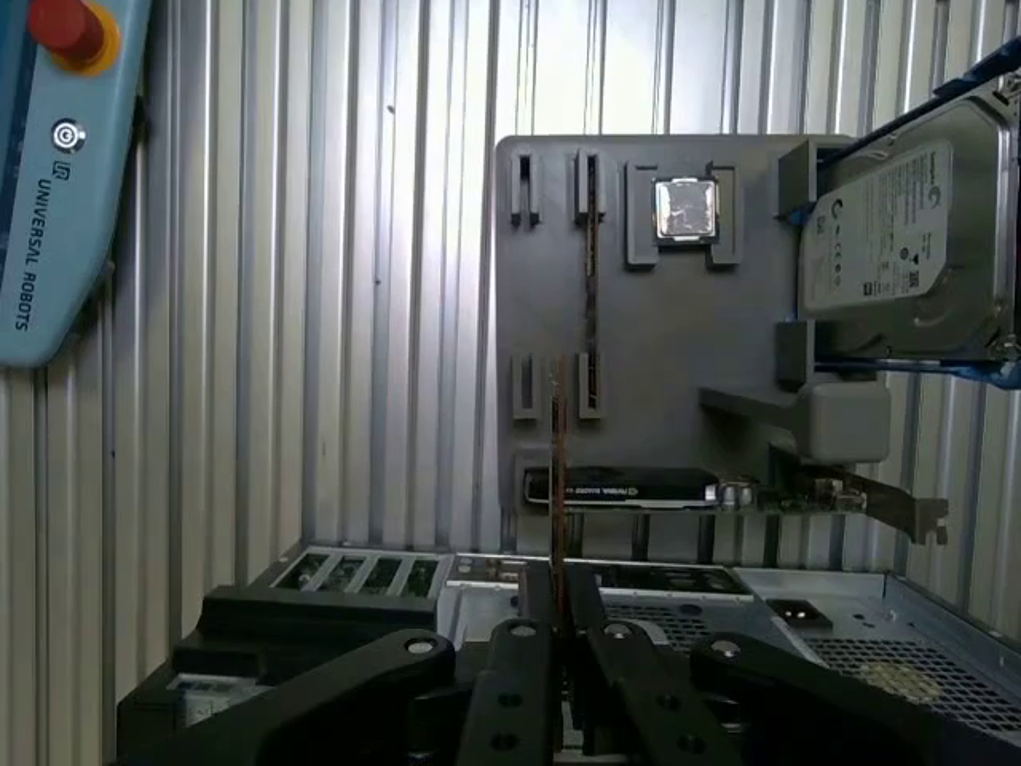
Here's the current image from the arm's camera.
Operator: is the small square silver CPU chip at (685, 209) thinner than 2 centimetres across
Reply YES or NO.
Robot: NO
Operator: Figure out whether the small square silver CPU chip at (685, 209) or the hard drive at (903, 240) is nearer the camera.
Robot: The hard drive is in front.
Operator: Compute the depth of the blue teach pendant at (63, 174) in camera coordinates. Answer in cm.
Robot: 31.7 centimetres or so.
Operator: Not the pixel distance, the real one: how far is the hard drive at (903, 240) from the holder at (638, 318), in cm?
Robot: Around 13.4 centimetres.
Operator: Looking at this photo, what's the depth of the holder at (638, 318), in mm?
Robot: Around 354 millimetres.
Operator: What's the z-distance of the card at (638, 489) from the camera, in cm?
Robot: That's 29.1 centimetres.
